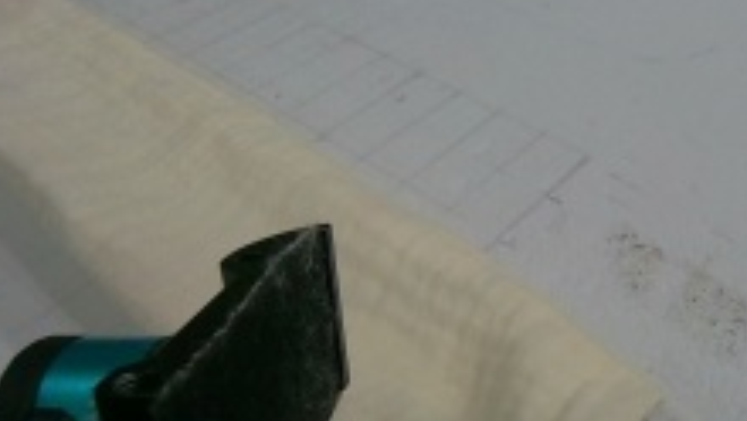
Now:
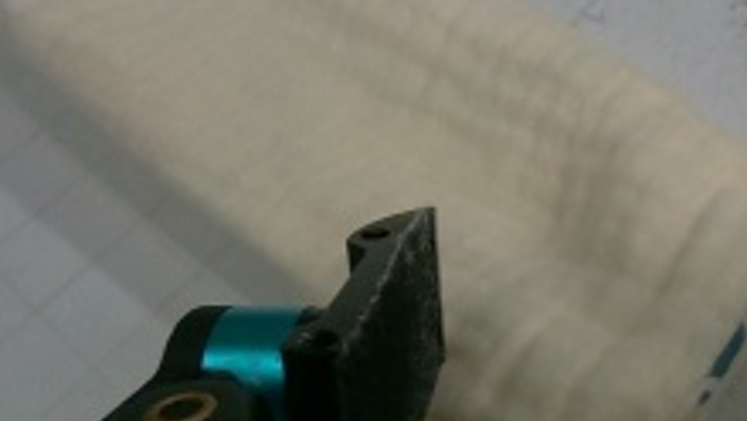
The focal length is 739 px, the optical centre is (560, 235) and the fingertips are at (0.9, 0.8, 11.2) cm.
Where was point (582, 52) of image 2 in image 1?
[493, 276]
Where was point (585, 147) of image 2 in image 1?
[494, 347]
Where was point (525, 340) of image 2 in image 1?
out of view
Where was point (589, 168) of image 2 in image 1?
[495, 363]
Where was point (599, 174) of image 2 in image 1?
[501, 368]
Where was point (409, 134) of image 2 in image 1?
[366, 332]
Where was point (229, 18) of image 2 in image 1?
[228, 230]
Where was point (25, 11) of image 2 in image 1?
[80, 221]
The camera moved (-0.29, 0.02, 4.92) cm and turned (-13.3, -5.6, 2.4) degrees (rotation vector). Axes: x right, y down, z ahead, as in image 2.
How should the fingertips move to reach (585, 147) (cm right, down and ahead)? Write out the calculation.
Match in image 1: (494, 347)
Lens distortion: small
With the camera's turn undone = (494, 347) rotated by (13.3, 5.6, -2.4) degrees = (568, 175)
Parallax in y = 175 - 147 = 28 px
Pixels from centre = 175 - 235 = -60 px
Depth = (focal length · move down - pixels from centre · move ahead) / parallax = (739 · 0.02 - (-60) · 4.92) / 28 = (14.78 - (-295.2)) / 28 = 309.98 / 28 = 11.1 cm
Right of the camera = (x - centre x) · depth / focal length = (585 - 560) · 11.1 / 739 = 0.4 cm
Down from the camera = (y - centre y) · depth / focal length = (147 - 235) · 11.1 / 739 = -1.3 cm
Offset = (right, down, depth) - fingertips = (0.4, -1.3, 11.1) - (0.9, 0.8, 11.2) = (-0.5, -2.1, -0.1) cm
Would closing now pinch that exact spot? no
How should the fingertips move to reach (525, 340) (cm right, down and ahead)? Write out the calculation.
Match in image 1: out of view, so can't triangulate
Depth ≈ 9.1 cm
Right of the camera = (x - centre x) · depth / focal length = (525 - 560) · 9.1 / 739 = -0.4 cm
Down from the camera = (y - centre y) · depth / focal length = (340 - 235) · 9.1 / 739 = 1.3 cm
Offset = (right, down, depth) - fingertips = (-0.4, 1.3, 9.1) - (0.9, 0.8, 11.2) = (-1.3, 0.5, -2.1) cm
Would closing now pinch that exact spot? yes
